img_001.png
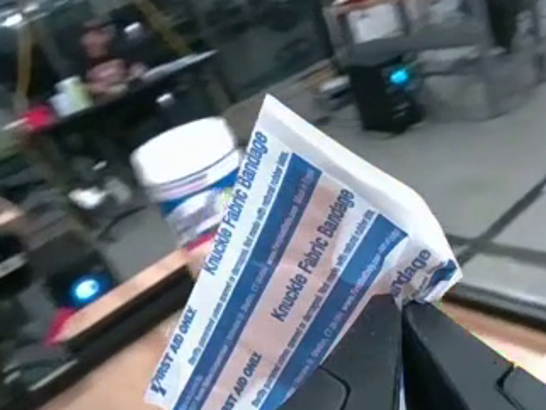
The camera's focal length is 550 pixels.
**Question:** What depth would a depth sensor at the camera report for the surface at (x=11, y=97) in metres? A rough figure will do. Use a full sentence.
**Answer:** The distance from the camera to the surface at (x=11, y=97) is 4.0 m.

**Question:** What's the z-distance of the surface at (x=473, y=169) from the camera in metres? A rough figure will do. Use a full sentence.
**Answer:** From where the picture was taken, the surface at (x=473, y=169) is about 2.6 m away.

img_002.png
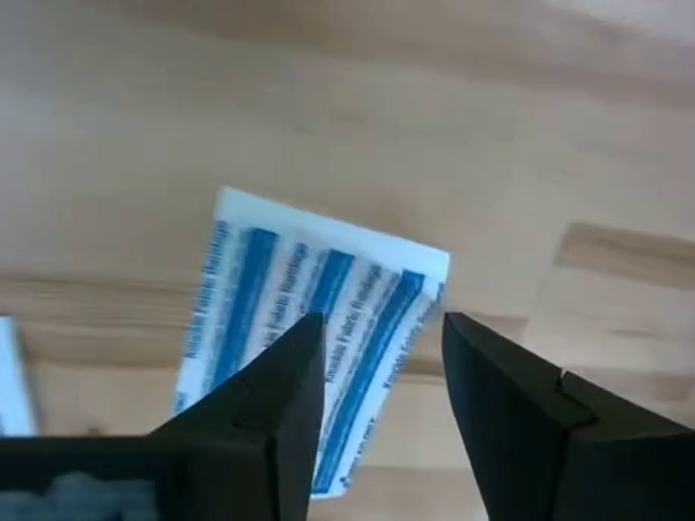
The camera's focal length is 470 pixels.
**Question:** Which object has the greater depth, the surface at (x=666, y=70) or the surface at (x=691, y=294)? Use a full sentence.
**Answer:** Comparing the surface at (x=666, y=70) with the surface at (x=691, y=294), the object at greater depth is the surface at (x=691, y=294).

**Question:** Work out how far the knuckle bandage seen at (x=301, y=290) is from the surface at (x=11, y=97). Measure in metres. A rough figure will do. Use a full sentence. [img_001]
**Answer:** The vector from the knuckle bandage seen at (x=301, y=290) to the surface at (x=11, y=97) has a length of 4.3 m.

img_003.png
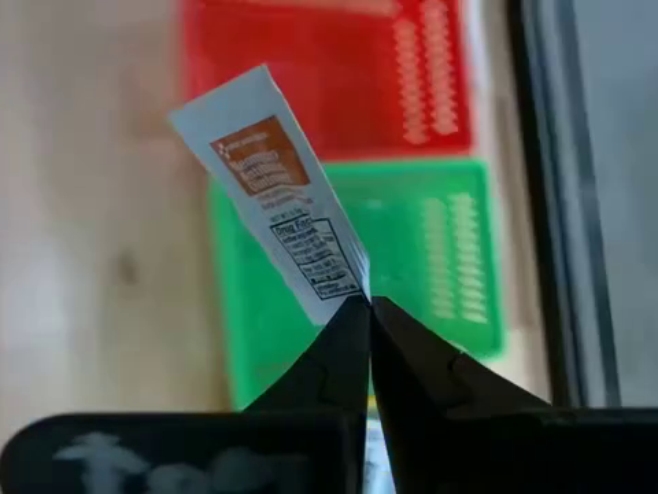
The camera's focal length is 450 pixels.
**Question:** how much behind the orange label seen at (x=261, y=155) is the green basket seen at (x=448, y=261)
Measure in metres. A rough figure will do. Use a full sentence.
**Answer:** From the camera, the green basket seen at (x=448, y=261) is more distant than the orange label seen at (x=261, y=155) by 0.2 m.

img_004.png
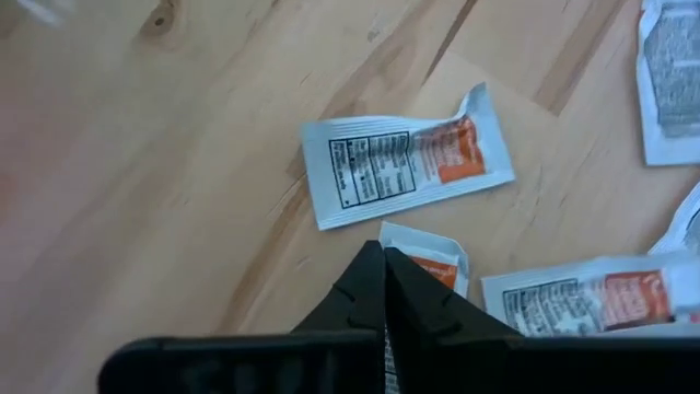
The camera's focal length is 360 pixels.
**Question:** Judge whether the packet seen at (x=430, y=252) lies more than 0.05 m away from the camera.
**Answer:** yes

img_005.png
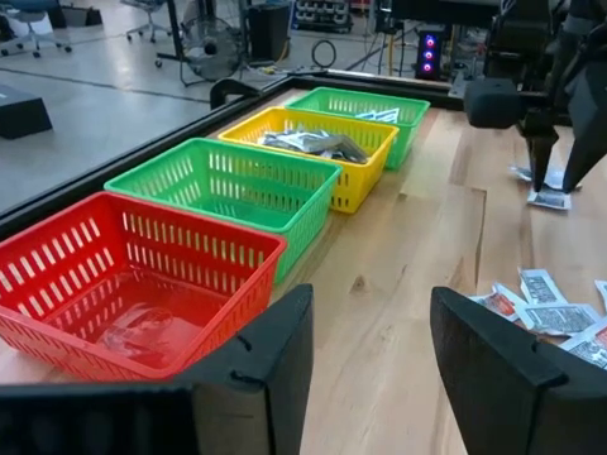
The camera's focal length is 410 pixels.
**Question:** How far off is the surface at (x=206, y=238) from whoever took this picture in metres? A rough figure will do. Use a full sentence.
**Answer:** The camera depth at the surface at (x=206, y=238) is 0.3 m.

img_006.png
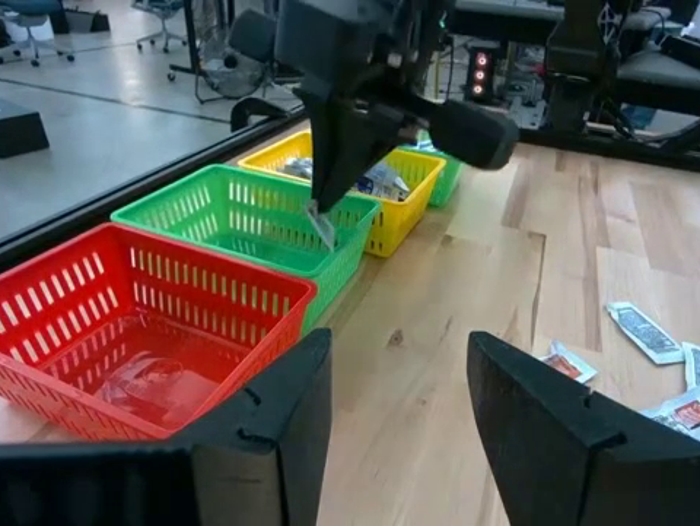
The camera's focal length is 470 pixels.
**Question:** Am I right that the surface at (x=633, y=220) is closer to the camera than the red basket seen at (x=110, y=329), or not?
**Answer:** no

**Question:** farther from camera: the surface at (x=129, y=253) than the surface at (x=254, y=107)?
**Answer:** no

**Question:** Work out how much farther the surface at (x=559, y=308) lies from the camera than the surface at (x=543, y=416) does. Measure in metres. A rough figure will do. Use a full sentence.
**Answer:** Subtracting the depth of the surface at (x=543, y=416) from that of the surface at (x=559, y=308) gives 0.3 m.

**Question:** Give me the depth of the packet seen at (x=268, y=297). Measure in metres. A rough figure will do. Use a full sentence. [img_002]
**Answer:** The distance between the lens and the packet seen at (x=268, y=297) is 0.1 m.

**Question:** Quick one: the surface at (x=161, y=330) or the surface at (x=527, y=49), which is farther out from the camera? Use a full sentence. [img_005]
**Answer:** Between the surface at (x=527, y=49) and the surface at (x=161, y=330), the more distant from the lens is the surface at (x=527, y=49).

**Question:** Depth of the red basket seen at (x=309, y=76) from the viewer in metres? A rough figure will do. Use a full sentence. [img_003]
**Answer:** Relative to the camera, the red basket seen at (x=309, y=76) sits at a depth of 0.3 m.

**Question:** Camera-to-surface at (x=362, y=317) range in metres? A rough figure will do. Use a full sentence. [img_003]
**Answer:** The estimated depth of the surface at (x=362, y=317) from the camera is 0.1 m.

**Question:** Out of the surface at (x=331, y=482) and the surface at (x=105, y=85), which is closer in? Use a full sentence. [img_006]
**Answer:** Comparing how far the surface at (x=331, y=482) and the surface at (x=105, y=85) are from the camera, the nearer is the surface at (x=331, y=482).

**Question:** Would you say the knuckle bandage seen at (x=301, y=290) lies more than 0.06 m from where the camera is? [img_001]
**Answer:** yes

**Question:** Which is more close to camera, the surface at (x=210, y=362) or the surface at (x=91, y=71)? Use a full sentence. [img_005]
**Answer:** Between the surface at (x=210, y=362) and the surface at (x=91, y=71), the lens is nearest to the surface at (x=210, y=362).

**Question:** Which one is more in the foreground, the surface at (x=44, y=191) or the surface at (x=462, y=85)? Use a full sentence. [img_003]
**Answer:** Weighing the surface at (x=44, y=191) against the surface at (x=462, y=85) for camera distance, the nearer is the surface at (x=44, y=191).

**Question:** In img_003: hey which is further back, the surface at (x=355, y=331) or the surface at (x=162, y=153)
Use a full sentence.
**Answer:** Ranking the surface at (x=355, y=331) and the surface at (x=162, y=153) by depth, the farther comes out as the surface at (x=162, y=153).

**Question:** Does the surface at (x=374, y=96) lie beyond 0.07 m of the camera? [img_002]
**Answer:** yes

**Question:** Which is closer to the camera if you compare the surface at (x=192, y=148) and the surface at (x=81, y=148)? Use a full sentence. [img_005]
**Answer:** Of the surface at (x=81, y=148) and the surface at (x=192, y=148), the one nearer the lens is the surface at (x=192, y=148).

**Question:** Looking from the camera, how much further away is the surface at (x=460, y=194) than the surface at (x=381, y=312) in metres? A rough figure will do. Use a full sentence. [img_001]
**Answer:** The difference in camera distance, the surface at (x=460, y=194) minus the surface at (x=381, y=312), is 2.3 m.

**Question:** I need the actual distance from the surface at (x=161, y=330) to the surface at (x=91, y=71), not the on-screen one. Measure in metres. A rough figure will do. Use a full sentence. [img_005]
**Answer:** Going straight from the surface at (x=161, y=330) to the surface at (x=91, y=71) covers 4.5 m.

